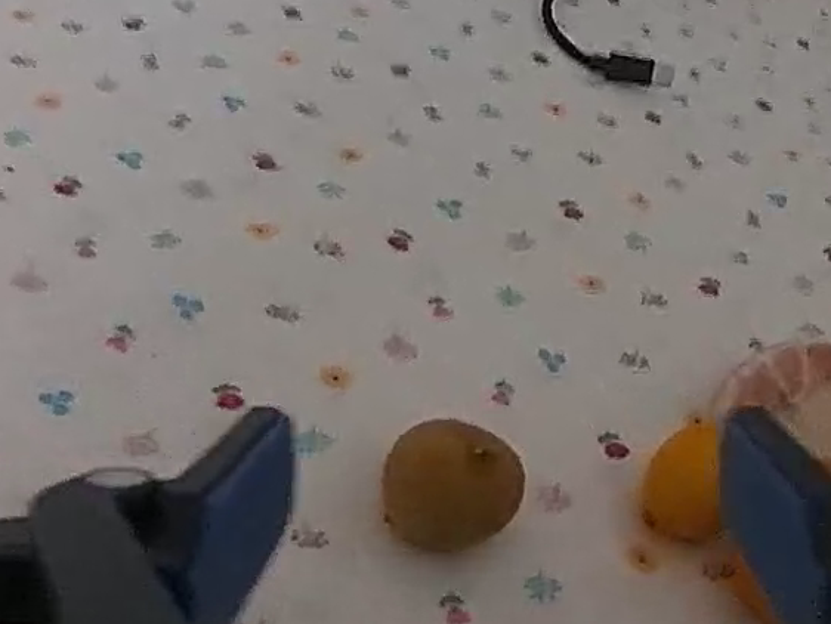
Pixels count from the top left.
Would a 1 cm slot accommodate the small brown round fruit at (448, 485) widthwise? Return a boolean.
false
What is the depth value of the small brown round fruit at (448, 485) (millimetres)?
203 mm
